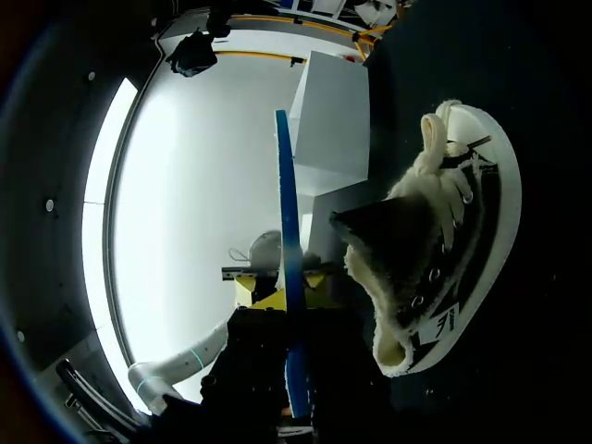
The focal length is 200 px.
The estimated depth of the surface at (450, 231) from the camera is 0.09 m.
From the lens, the surface at (177, 193) is about 1.43 m away.
In this photo, of the surface at (178, 113) and the surface at (415, 268), the one closer to the camera is the surface at (415, 268).
The surface at (236, 101) is at a depth of 1.46 m.
The camera sees the surface at (147, 154) at a depth of 1.37 m.
The surface at (164, 341) and the surface at (177, 193) are 1.54 m apart.
The real-world distance between the surface at (415, 268) and the surface at (450, 231) is approximately 0.03 m.
